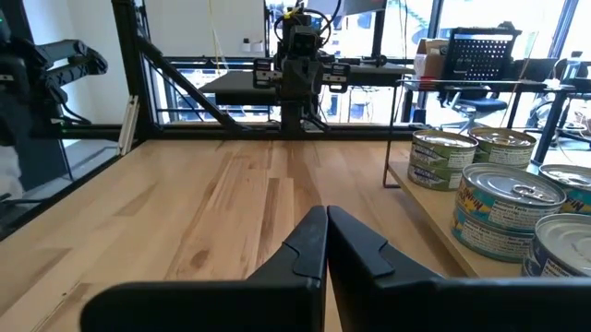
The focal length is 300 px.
Measure pixel column 182, row 36 to pixel column 258, row 120, straight line. Measure in cm.

288.1 cm

what depth is pixel column 182, row 36 at
Measure in cm.

315.9 cm

Depth of pixel column 280, row 152 from the viewer? Measure in cm.

68.2 cm

Give the depth of pixel column 97, row 41 relative to the camera. Measure in cm.

282.2 cm

